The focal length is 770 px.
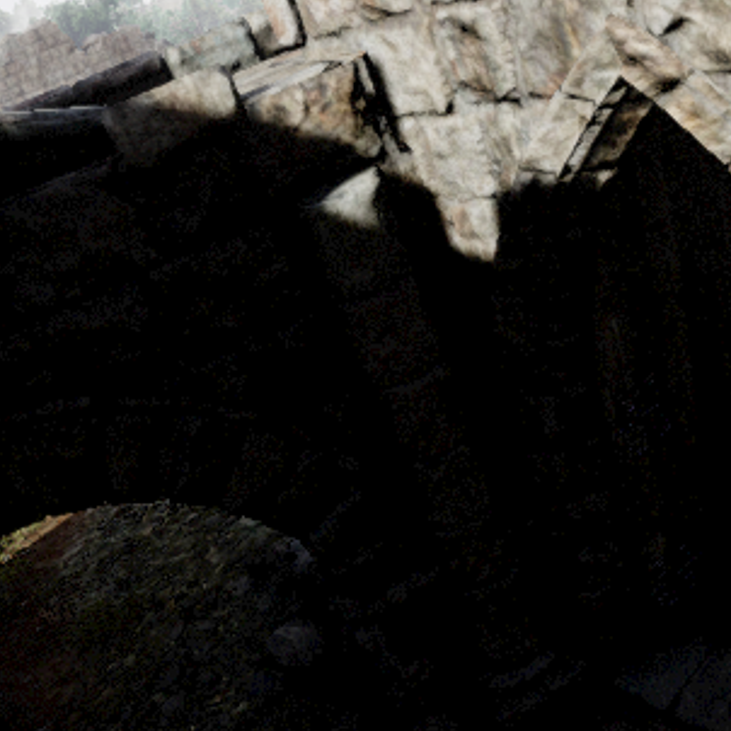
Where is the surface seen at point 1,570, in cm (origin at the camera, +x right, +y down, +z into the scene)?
(-528, 307, 1157)

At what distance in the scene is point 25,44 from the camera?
74.4 feet

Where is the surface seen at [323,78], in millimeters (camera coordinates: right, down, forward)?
(-169, -1277, 3758)

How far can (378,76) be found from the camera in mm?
3909

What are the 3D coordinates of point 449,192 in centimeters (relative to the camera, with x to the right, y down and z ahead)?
(43, -83, 395)

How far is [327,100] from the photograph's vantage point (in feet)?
12.4

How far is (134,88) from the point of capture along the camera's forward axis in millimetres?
5168

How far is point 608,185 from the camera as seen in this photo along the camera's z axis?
347 cm

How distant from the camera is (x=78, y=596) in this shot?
33.0 ft

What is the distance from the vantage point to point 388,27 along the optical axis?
12.1 ft

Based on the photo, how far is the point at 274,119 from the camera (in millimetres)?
3741

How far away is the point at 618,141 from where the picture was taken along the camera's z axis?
3.25 m
